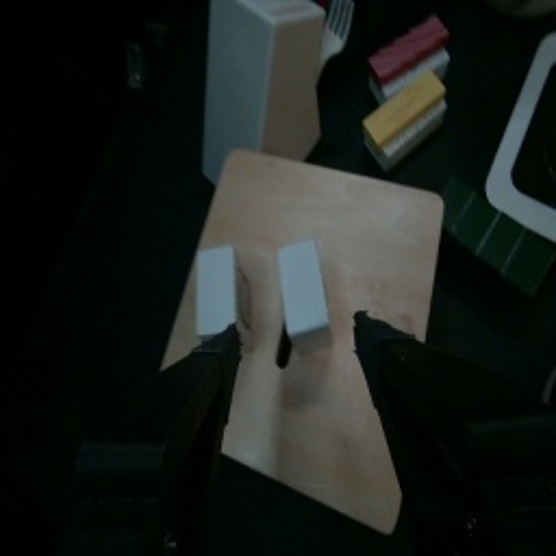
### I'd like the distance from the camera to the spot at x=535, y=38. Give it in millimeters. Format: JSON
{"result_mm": 322}

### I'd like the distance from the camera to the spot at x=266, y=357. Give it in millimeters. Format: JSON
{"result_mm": 191}

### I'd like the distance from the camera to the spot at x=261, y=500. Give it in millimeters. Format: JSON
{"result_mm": 268}

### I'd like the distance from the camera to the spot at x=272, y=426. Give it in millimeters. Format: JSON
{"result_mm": 181}

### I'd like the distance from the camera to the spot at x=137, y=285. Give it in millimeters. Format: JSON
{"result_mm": 334}

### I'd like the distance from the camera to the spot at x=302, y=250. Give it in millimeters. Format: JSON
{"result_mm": 167}

